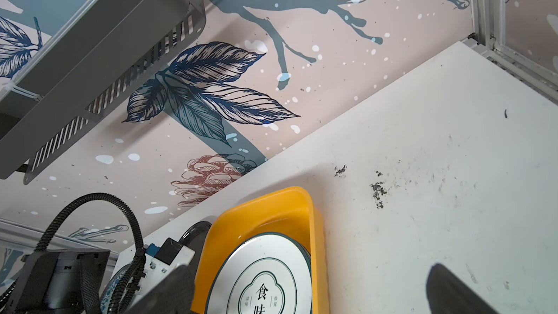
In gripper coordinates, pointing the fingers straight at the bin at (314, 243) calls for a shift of 0.5 cm to the right and 18.8 cm down.
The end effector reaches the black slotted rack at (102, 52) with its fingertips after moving 23.4 cm to the left, 5.2 cm up and 21.1 cm forward.
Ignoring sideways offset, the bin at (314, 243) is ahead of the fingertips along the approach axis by 18.1 cm.
